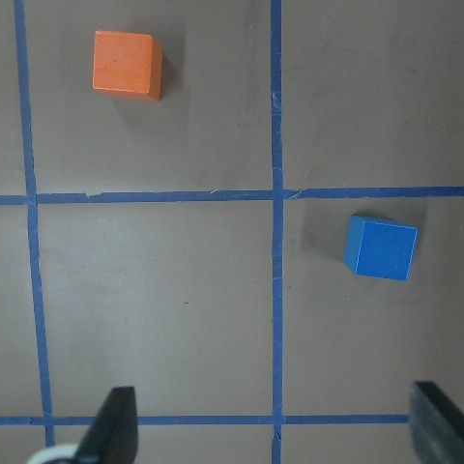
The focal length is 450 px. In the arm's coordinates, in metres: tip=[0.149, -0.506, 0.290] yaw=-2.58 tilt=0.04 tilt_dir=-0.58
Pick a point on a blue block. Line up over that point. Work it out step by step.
Blue block: at (380, 246)
Spot straight below the gripper: (254, 267)
Offset right in the image ≈ 0.110 m
Offset up in the image ≈ 0.024 m
Image right, in the arm's axes = (cos(yaw), sin(yaw)) = (cos(-2.58), sin(-2.58)) = (-0.846, -0.533)
Image up, in the arm's axes = (-sin(yaw), cos(yaw)) = (0.533, -0.846)
Move = offset right · image right + offset up · image up = 0.110 · (-0.846, -0.533) + 0.024 · (0.533, -0.846) = (-0.080, -0.079) m
Goal = tip + move = (0.149, -0.506) + (-0.080, -0.079) = (0.069, -0.585) m
Length of the move = √((-0.080)² + (-0.079)²) = 0.112 m
Lined up before the move (within 0.02 m)? 0.112 ≥ 0.02, so no
